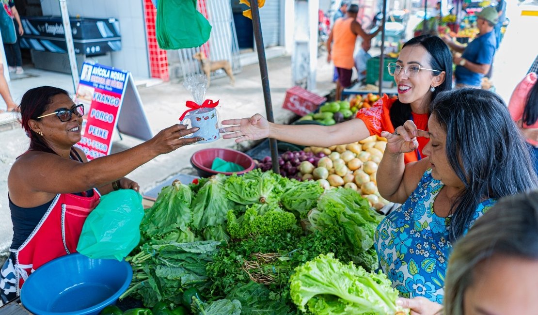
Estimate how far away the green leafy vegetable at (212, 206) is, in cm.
263.9
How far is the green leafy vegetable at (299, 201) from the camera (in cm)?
275.4
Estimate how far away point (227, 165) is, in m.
3.854
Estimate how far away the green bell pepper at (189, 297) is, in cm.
200.6
